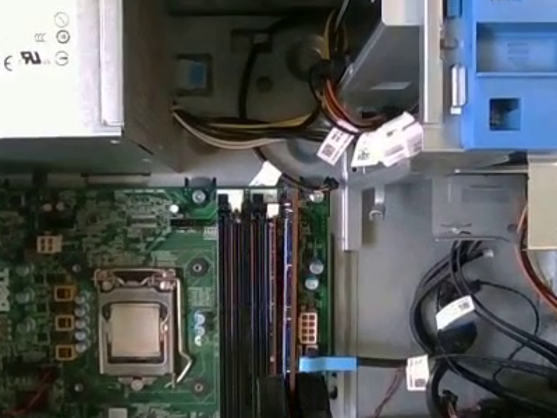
Query: What distance is the processor socket near (137, 330) from the camera at? No need to be exact.
Result: 33 centimetres
Query: What distance is the blue drive caddy near (518, 32) from the camera at? No need to be exact.
Result: 20 centimetres
Query: What distance is pixel (439, 389) from the camera at? No need to be exact.
Result: 31 centimetres
Query: What distance is pixel (419, 357) from the camera at? No need to be exact.
Result: 33 centimetres
Query: What distance is pixel (27, 22) from the camera at? No need to be exact.
Result: 19 centimetres
Query: What distance is pixel (110, 225) from the camera at? No need to be exact.
Result: 33 centimetres
Query: how far is it pixel (382, 236) to the processor socket near (137, 330)
No need to be exact.
Result: 17 centimetres
Query: i need the depth for pixel (446, 386)
No need to be exact.
Result: 34 centimetres
